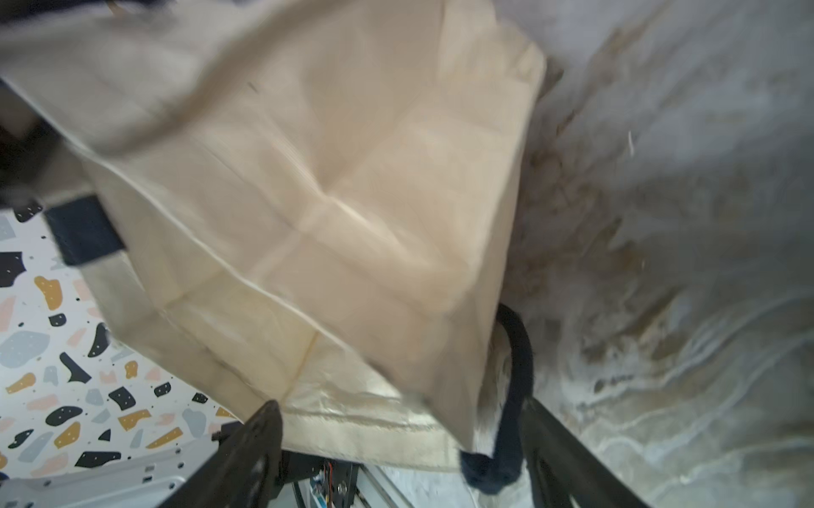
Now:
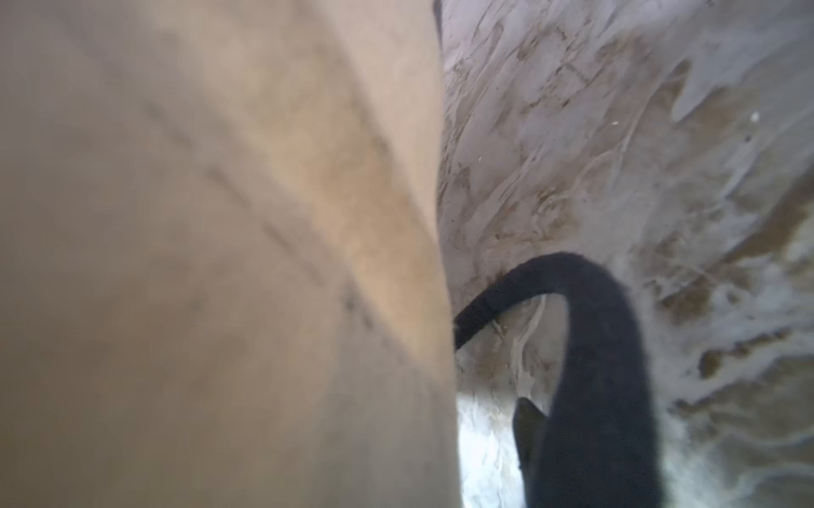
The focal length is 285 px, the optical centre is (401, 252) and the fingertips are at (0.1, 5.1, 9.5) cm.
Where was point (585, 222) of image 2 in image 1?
[553, 291]
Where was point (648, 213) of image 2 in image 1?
[586, 298]
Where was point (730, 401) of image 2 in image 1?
[604, 406]
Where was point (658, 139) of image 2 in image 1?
[599, 257]
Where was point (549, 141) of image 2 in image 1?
[540, 231]
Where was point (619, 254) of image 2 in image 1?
[568, 317]
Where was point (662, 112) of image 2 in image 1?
[603, 242]
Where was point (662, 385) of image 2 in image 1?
[575, 393]
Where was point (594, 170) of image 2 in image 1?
[563, 262]
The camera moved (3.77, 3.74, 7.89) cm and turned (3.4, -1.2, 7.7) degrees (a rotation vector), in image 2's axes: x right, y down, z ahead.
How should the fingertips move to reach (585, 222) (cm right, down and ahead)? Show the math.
Same point in image 1: (553, 291)
Lens distortion: small, but non-square pixels can throw off triangulation
Depth by eye ≈ 13.0 cm
Right of the camera = (x - centre x) * depth / focal length = (585 - 401) * 13.0 / 285 = 8.4 cm
Down from the camera = (y - centre y) * depth / focal length = (222 - 252) * 13.0 / 285 = -1.4 cm
From the fingertips = (right, down, depth) - fingertips = (8.4, -1.4, 13.0) - (0.1, 5.1, 9.5) = (8.3, -6.5, 3.5) cm
If I closed now, would that point be between the fingertips? no
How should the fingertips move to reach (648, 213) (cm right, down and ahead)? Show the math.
Same point in image 1: (586, 298)
Lens distortion: small, but non-square pixels can throw off triangulation
Depth by eye ≈ 11.1 cm
Right of the camera = (x - centre x) * depth / focal length = (648 - 401) * 11.1 / 285 = 9.6 cm
Down from the camera = (y - centre y) * depth / focal length = (213 - 252) * 11.1 / 285 = -1.5 cm
From the fingertips = (right, down, depth) - fingertips = (9.6, -1.5, 11.1) - (0.1, 5.1, 9.5) = (9.5, -6.6, 1.6) cm
If I closed now, would that point be between the fingertips? no
